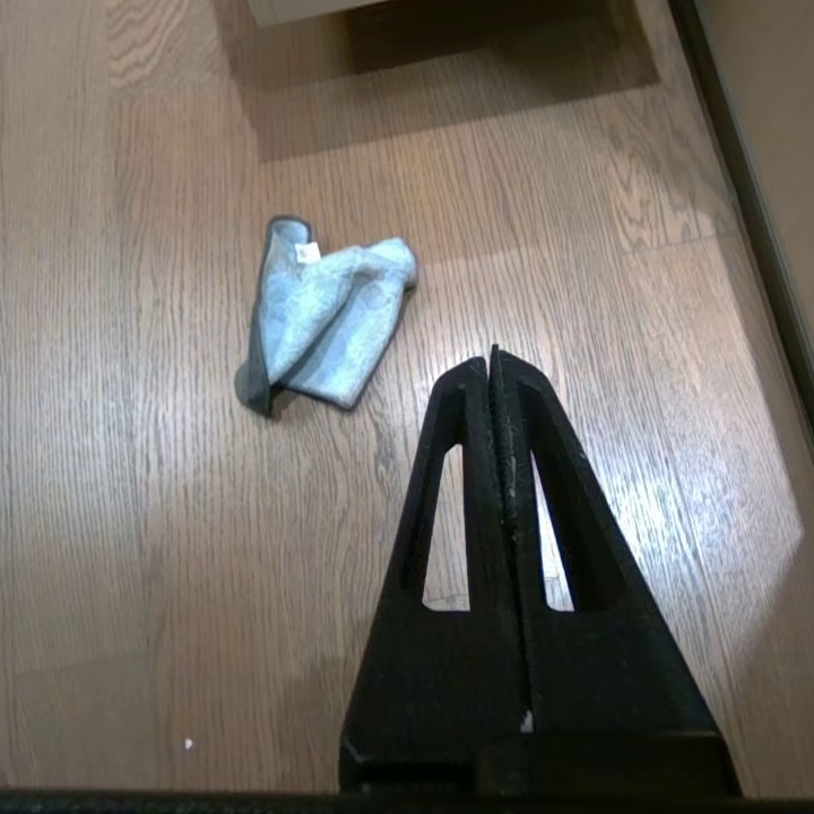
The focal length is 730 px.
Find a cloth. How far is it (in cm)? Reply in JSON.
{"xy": [330, 297], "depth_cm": 66.5}
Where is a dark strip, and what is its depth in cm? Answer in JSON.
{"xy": [707, 75], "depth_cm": 72.9}
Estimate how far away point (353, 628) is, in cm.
64.1
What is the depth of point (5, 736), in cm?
64.2
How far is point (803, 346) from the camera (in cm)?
64.1
